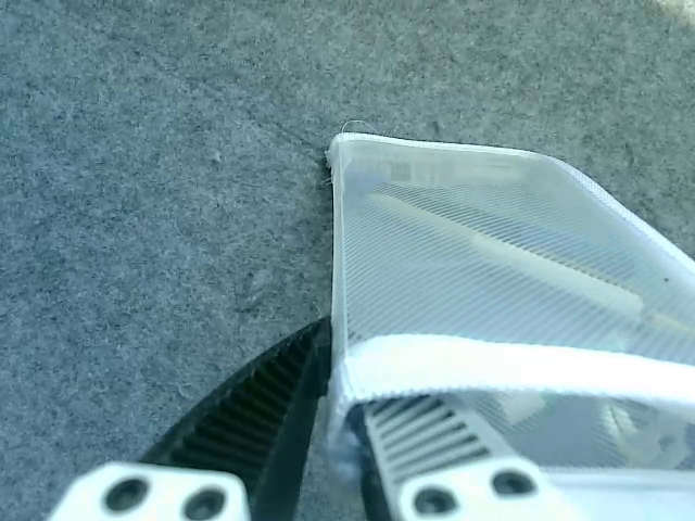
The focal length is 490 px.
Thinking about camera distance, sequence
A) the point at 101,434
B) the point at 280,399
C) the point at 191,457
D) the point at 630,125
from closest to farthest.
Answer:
the point at 191,457, the point at 280,399, the point at 101,434, the point at 630,125

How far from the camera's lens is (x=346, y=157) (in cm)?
26.8

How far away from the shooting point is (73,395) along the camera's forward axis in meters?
0.27

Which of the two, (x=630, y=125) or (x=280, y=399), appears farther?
(x=630, y=125)

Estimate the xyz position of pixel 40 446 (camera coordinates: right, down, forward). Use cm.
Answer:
(-16.4, 9.9, 26.2)

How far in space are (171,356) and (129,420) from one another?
40 millimetres

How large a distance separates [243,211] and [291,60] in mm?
93

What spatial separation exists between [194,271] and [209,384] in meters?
0.06

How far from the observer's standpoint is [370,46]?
289mm

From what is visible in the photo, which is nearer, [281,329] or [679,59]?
[281,329]

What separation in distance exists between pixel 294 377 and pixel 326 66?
0.732 ft

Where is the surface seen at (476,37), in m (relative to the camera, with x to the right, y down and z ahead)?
(0.076, -0.133, 0.291)

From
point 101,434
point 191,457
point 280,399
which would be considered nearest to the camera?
point 191,457

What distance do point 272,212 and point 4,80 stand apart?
0.573 feet

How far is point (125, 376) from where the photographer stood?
10.53 inches

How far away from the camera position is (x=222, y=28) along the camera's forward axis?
0.949 feet

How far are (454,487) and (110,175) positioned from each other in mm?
268

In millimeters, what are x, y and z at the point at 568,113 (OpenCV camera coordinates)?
(129, -87, 287)

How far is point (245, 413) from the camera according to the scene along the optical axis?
0.10 meters

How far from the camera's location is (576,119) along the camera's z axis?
0.940 feet

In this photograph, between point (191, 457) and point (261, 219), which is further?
point (261, 219)

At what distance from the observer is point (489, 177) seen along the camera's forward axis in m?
0.27

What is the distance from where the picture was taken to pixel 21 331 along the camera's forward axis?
269 millimetres
